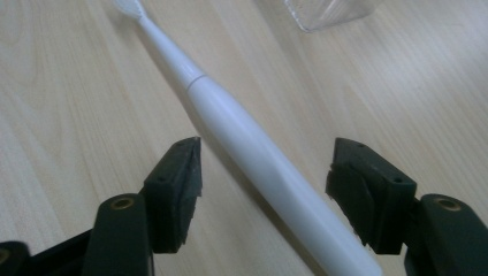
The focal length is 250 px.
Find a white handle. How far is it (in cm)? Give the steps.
Position in the image: (253, 143)
Opposite edges: (265, 197), (297, 170)
Apparent size = √((297 − 265)² + (197 − 170)²) = 42 px
Actual size ≈ 2.4 cm
Depth = focal length × actual size / apparent size = 250 × 2.4 / 42 = 14.3 cm
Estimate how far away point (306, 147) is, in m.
0.173
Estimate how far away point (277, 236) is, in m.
0.152
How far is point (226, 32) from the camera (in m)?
0.184
